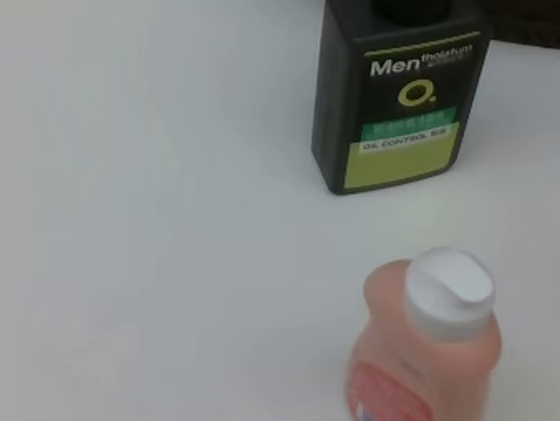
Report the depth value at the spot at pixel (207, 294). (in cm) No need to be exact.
49 centimeters
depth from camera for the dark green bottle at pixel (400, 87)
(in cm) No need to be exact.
47 centimeters
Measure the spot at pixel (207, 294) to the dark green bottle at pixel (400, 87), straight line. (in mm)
137 millimeters
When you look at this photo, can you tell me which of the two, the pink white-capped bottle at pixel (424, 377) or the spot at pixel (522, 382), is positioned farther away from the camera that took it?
the spot at pixel (522, 382)
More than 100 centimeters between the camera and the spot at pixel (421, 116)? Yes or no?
no
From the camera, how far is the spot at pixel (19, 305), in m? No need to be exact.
0.49 meters
